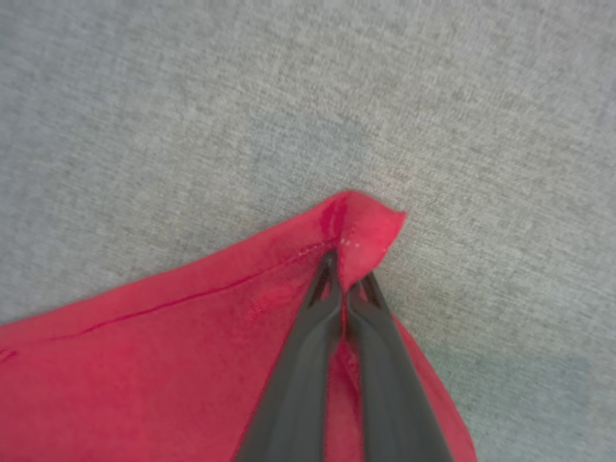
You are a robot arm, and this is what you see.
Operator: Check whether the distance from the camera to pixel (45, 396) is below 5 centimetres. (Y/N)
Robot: N
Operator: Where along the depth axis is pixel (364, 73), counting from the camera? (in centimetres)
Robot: Maybe 8.7 centimetres.
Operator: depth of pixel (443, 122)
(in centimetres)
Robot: About 8.7 centimetres.
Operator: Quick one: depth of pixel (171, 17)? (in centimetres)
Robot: Depth: 8.9 centimetres.
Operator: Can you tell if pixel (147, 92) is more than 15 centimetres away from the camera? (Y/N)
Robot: N
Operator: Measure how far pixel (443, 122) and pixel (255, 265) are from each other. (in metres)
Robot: That's roughly 0.068 metres.
